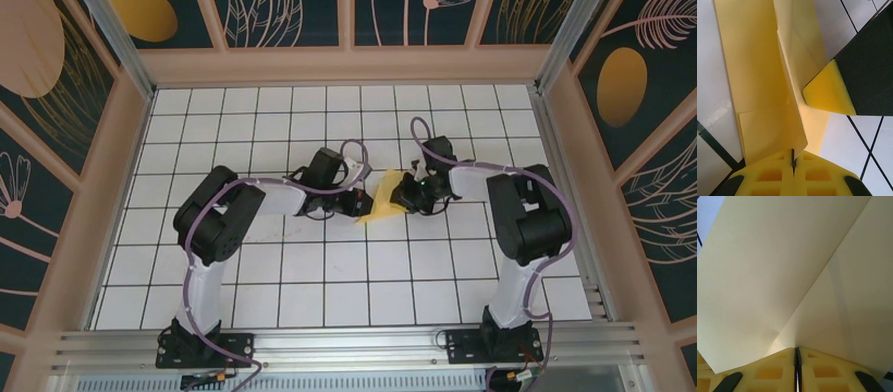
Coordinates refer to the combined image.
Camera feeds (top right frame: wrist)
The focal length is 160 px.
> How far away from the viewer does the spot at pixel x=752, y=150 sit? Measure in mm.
91
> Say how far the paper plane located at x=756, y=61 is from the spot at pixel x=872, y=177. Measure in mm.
161
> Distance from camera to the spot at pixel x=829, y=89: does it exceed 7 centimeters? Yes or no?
yes
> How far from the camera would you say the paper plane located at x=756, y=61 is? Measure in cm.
10.3
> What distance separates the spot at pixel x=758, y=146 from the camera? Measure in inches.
3.7
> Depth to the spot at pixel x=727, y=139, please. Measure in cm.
8.4
